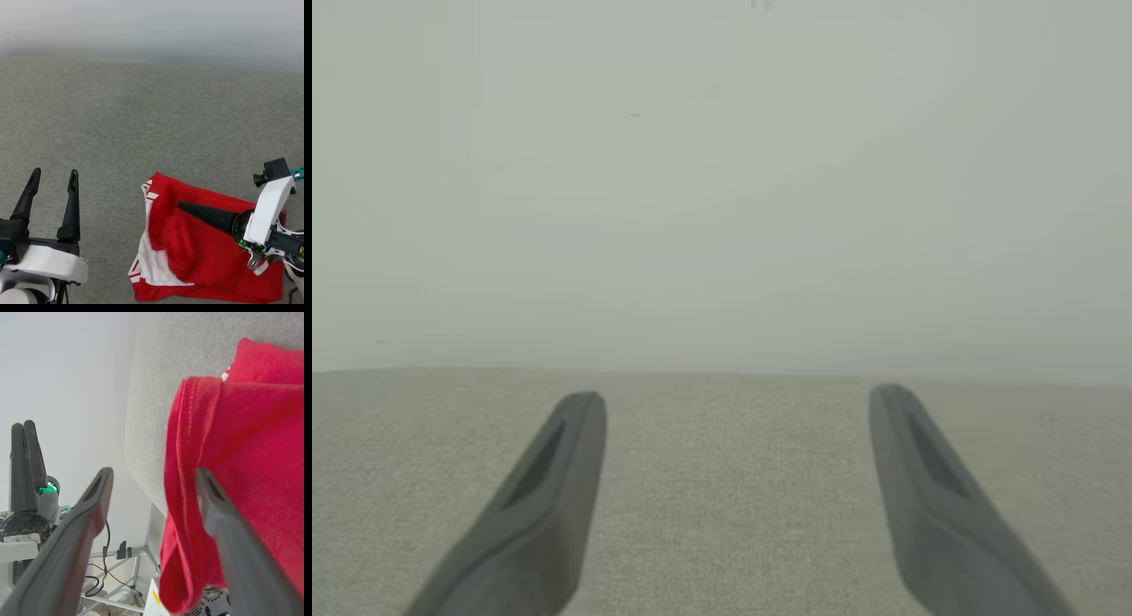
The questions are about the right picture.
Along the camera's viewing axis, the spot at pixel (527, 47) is 594 mm out.
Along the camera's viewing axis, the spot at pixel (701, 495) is 355 mm out.
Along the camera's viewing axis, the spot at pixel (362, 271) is 687 mm out.
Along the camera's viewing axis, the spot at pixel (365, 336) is 716 mm out.
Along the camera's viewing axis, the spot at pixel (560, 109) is 612 mm out.
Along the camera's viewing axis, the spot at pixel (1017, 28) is 559 mm out.
